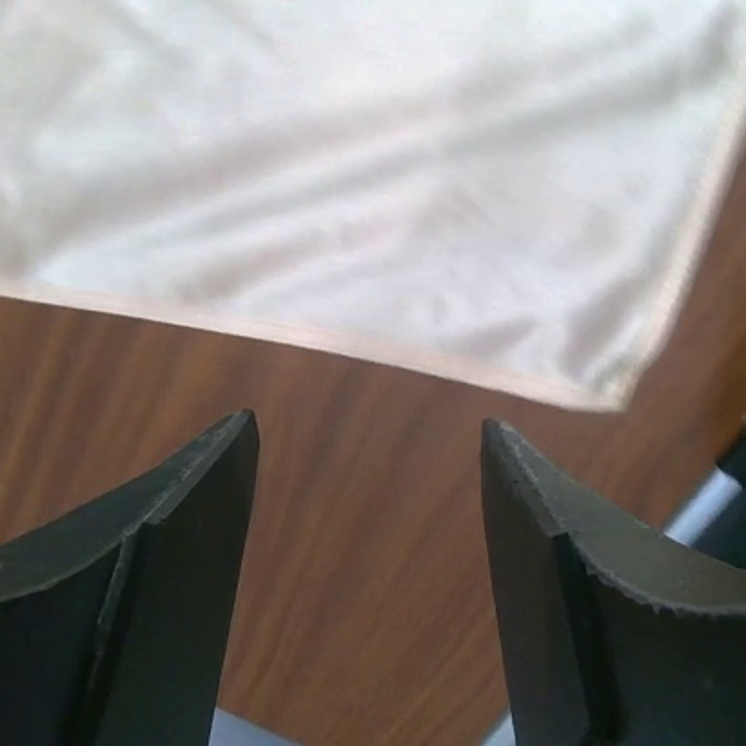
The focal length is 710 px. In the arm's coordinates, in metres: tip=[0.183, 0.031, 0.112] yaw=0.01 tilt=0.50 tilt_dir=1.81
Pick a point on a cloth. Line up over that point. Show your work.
Cloth: pixel (403, 120)
Where the gripper would land: (414, 283)
Error right in the image ≈ -0.004 m
Error up in the image ≈ 0.054 m
Image right, in the arm's axes = (cos(yaw), sin(yaw)) = (cos(0.01), sin(0.01)) = (1.000, 0.010)
Image up, in the arm's axes = (-sin(yaw), cos(yaw)) = (-0.010, 1.000)
Move = error right · image right + error up · image up = -0.004 · (1.000, 0.010) + 0.054 · (-0.010, 1.000) = (-0.005, 0.054) m
New position = tip + move = (0.183, 0.031) + (-0.005, 0.054) = (0.178, 0.085) m
Length of the move = √((-0.005)² + 0.054²) = 0.054 m
Lined up before the move (within 0.02 m)? 0.054 ≥ 0.02, so no
